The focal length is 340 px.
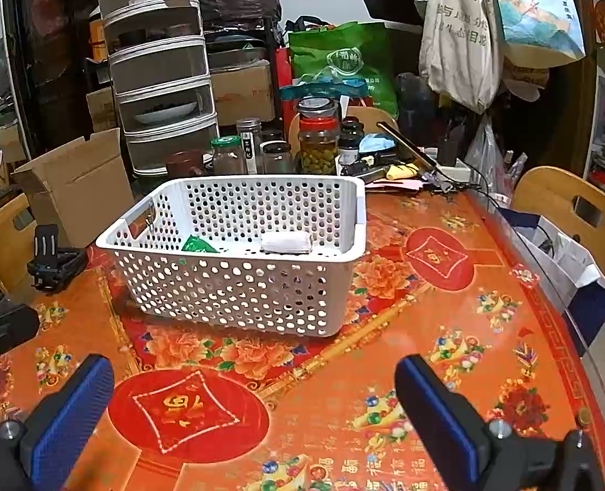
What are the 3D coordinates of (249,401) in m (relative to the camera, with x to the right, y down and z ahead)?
(-0.049, 0.155, 0.304)

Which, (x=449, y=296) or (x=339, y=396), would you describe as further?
(x=449, y=296)

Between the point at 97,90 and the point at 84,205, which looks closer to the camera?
the point at 84,205

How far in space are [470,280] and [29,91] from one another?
1.228 m

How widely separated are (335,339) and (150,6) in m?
0.708

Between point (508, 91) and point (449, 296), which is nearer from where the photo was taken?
point (449, 296)

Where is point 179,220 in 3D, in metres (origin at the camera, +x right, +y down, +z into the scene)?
(-0.196, -0.042, 0.509)

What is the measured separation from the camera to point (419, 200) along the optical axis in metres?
0.669

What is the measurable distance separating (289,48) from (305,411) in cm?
122.4

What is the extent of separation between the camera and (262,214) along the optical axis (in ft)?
1.653

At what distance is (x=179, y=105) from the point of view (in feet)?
2.224

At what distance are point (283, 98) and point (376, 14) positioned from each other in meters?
0.454

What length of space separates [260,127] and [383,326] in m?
0.548

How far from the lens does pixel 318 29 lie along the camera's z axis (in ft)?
3.366

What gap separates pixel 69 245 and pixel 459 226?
28.83 inches

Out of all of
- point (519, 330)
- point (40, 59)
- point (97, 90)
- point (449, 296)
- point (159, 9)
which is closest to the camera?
point (519, 330)

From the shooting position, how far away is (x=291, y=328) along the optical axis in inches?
13.94

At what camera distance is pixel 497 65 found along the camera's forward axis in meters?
0.678

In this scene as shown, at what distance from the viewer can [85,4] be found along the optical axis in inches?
33.90

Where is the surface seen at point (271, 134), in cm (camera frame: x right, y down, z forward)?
(-7.0, -26.9, 77.5)

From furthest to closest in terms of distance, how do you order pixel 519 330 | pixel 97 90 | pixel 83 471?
pixel 97 90 > pixel 519 330 > pixel 83 471

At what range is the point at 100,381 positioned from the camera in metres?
0.088

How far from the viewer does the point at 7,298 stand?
42.8cm
